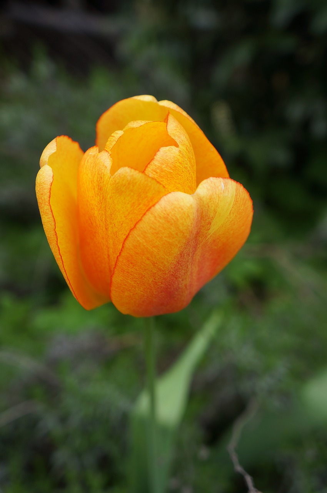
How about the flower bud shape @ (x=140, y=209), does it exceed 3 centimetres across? Yes.
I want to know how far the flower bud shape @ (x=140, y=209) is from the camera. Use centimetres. 14.7 centimetres.
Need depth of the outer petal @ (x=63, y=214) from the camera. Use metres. 0.157 metres.
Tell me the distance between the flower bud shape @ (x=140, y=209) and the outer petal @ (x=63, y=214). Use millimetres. 25 millimetres.
